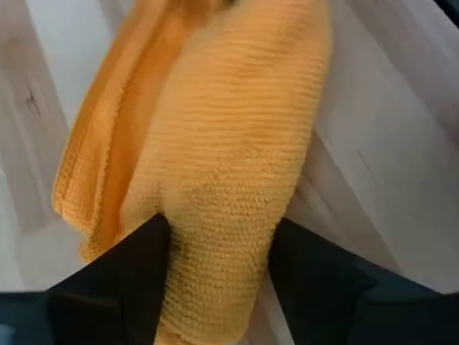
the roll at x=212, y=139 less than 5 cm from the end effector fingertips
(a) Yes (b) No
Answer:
(a) Yes
